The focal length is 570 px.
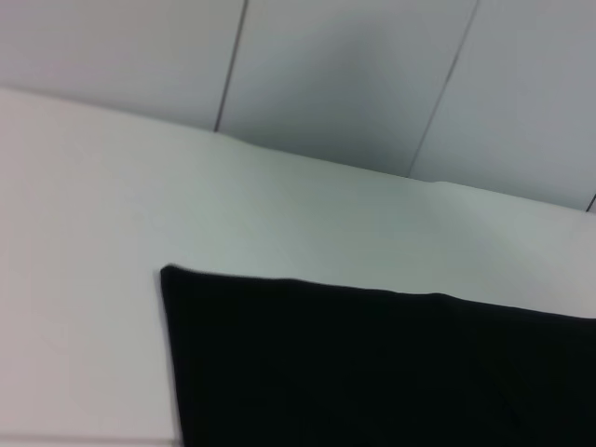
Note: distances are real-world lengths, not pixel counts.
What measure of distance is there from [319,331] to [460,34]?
67.6 centimetres

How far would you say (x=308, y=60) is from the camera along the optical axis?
88.0cm

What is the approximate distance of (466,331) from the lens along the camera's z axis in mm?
530

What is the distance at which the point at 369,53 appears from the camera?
2.973ft

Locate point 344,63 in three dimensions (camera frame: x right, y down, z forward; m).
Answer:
(0.083, -0.259, 0.901)

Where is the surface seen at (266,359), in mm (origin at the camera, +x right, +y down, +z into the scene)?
(-18, 94, 402)

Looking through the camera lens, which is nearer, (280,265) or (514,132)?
(280,265)

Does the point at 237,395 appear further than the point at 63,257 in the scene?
No

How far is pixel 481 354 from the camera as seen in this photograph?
50.2cm

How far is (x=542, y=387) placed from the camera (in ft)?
1.587

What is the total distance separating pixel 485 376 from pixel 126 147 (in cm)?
47.6

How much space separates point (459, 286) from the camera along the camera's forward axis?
61.8 cm

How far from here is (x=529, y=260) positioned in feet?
2.502

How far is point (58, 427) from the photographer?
30.4cm

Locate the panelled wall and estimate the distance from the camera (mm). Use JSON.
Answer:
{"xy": [354, 85], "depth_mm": 925}

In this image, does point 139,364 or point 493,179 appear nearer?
point 139,364

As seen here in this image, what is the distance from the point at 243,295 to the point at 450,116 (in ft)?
2.236

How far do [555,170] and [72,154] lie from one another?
34.79 inches
